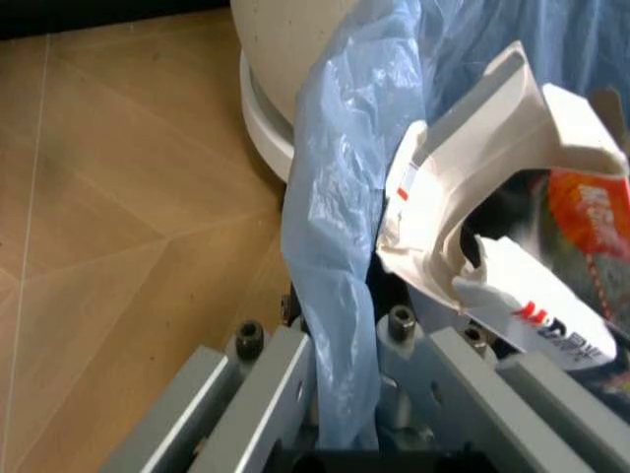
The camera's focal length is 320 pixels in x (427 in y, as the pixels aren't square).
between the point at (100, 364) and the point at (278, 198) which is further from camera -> point at (278, 198)
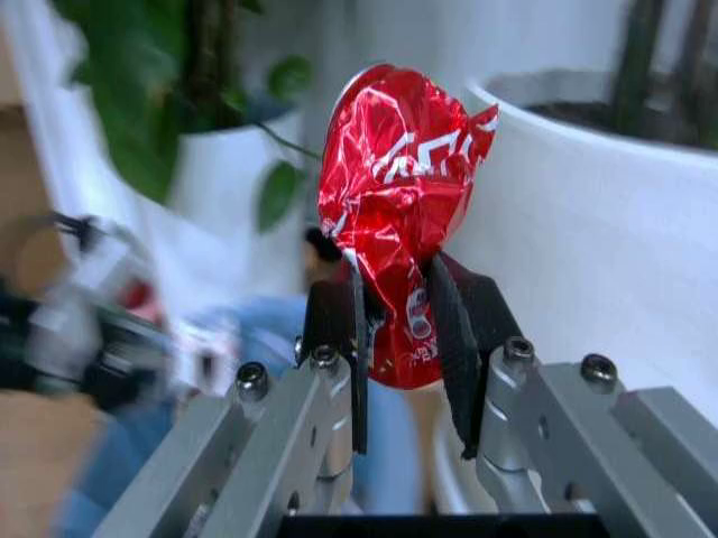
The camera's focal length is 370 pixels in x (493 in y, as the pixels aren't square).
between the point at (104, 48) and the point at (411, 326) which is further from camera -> point at (104, 48)
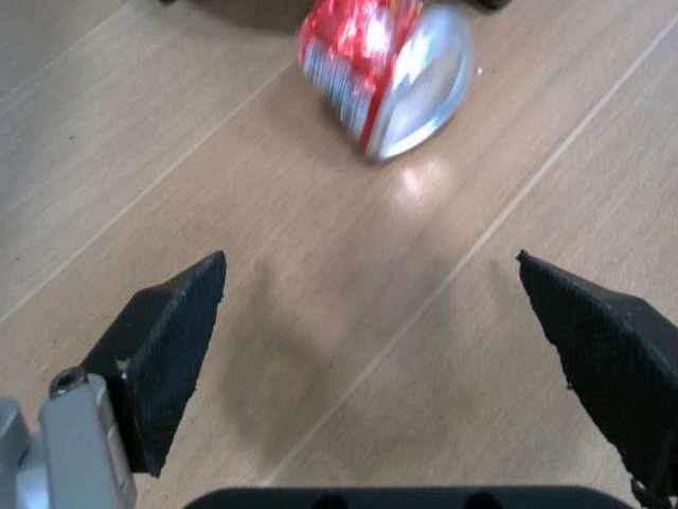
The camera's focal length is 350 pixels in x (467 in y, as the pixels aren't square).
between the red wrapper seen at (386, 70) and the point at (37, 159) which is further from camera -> point at (37, 159)
